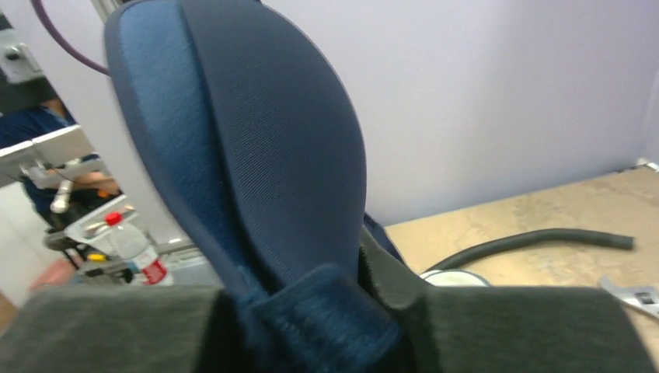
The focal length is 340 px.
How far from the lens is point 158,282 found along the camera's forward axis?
0.80 m

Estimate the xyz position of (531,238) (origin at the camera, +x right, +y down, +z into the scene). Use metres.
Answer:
(0.377, 0.090, 0.645)

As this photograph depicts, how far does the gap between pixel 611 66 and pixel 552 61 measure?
0.13 m

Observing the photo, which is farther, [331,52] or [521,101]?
[521,101]

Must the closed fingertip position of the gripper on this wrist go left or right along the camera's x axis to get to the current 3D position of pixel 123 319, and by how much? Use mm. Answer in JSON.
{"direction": "left", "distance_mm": 19}

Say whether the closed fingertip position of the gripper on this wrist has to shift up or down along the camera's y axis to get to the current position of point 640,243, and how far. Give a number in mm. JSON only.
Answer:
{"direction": "down", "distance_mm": 76}

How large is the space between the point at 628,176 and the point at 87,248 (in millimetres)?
1642

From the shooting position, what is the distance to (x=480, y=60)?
0.69 meters

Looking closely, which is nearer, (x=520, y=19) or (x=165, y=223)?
(x=520, y=19)

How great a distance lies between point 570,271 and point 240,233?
67.6 cm

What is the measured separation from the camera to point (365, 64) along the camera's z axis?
686 millimetres

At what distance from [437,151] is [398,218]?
0.648ft

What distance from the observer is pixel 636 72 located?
0.71 metres

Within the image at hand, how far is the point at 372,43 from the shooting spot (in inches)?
26.28

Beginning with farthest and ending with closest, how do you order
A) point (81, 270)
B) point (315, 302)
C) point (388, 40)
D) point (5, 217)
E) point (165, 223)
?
point (5, 217), point (81, 270), point (165, 223), point (388, 40), point (315, 302)

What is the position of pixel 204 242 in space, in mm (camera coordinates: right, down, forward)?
(-29, 11, 75)

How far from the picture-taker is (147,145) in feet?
0.24

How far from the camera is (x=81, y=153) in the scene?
105.1 centimetres

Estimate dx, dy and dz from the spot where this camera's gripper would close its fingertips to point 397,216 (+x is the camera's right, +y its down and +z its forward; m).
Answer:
(0.159, 0.047, 0.716)

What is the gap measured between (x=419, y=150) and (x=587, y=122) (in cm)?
38.8

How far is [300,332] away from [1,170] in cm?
128.9

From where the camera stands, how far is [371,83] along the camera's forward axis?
0.70m

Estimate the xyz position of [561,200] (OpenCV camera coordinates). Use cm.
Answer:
(50.2, 1.8, 74.4)

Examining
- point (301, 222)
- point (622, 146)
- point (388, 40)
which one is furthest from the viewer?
point (622, 146)

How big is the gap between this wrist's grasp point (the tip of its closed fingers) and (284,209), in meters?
0.07

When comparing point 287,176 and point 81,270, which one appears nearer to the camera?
point 287,176

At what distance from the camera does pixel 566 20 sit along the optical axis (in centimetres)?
65.8
